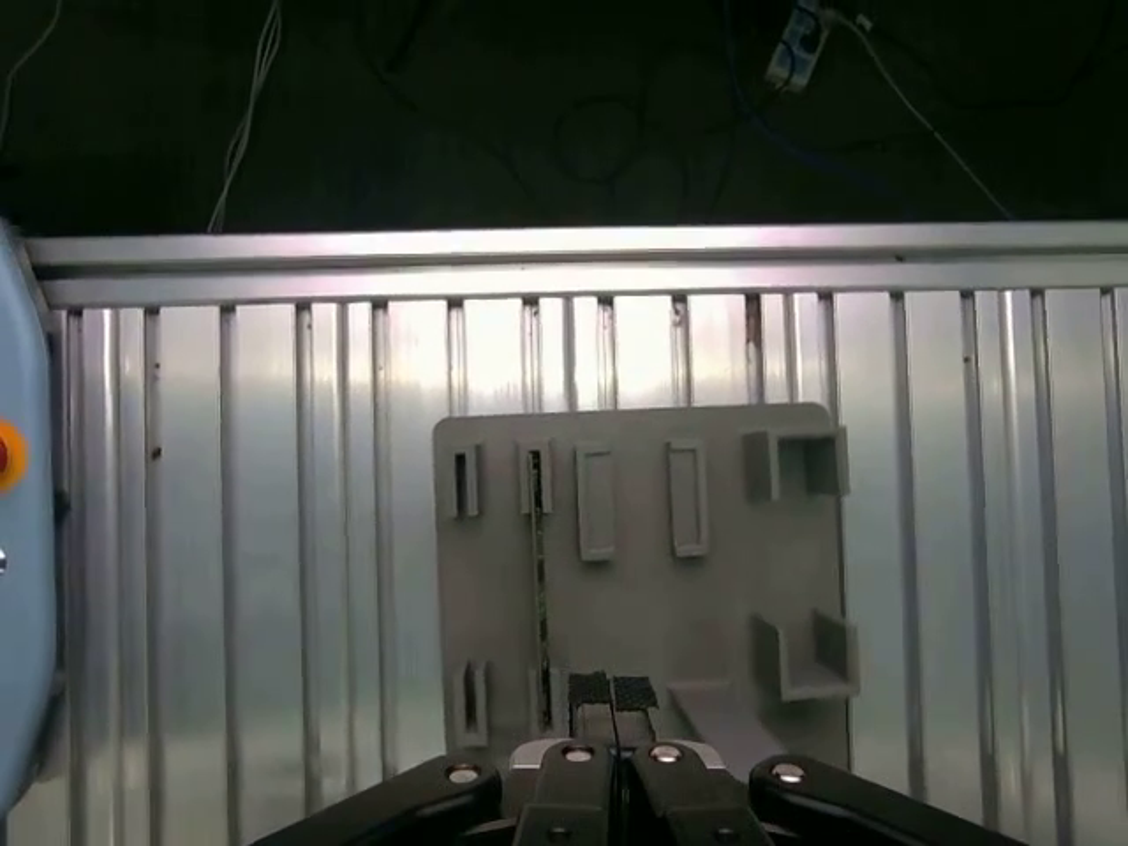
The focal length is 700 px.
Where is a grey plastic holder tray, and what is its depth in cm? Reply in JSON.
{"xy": [688, 538], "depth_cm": 35.2}
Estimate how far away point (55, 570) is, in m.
0.33
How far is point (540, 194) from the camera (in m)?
1.19
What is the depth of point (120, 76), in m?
1.19
